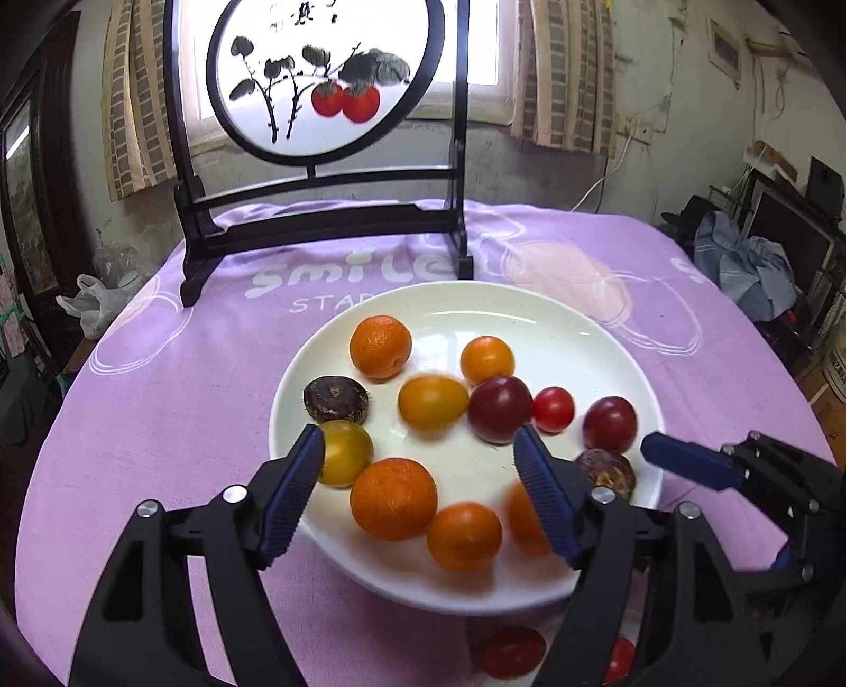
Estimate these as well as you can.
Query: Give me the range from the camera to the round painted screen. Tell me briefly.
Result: About 241 mm from the camera.
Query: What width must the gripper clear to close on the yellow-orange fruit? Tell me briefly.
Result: Something like 41 mm.
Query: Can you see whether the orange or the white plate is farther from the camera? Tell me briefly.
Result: The white plate, by depth.
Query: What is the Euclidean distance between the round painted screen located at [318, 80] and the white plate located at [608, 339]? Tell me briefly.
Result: Roughly 374 mm.
